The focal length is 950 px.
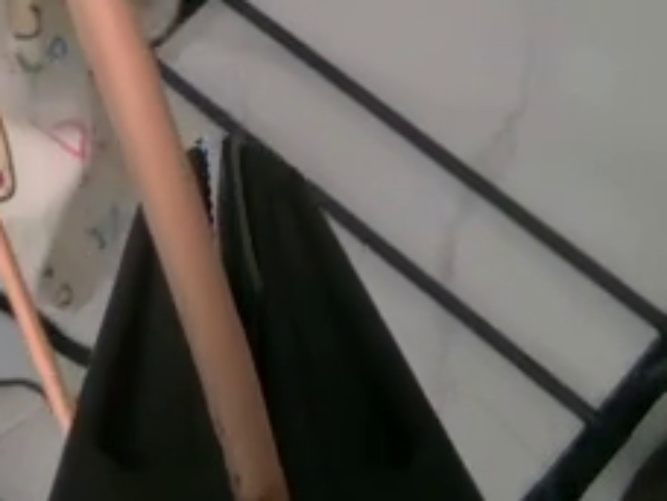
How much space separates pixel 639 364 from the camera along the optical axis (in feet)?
3.746

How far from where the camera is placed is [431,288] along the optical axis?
1143 mm

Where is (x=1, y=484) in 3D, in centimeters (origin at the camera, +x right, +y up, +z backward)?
(-33.7, -24.0, -93.2)

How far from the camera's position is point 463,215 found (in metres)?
1.188

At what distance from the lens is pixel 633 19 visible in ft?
4.340

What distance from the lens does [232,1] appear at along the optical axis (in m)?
1.238

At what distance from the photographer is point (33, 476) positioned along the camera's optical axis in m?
0.933

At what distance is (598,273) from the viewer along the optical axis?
3.867 ft

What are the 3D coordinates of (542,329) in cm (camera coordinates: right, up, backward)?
(22.8, -8.8, -115.2)

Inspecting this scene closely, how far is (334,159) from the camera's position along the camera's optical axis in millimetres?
1190

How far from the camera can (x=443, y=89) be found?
1.249m

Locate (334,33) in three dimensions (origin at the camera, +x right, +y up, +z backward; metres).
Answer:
(-0.002, 0.284, -1.256)
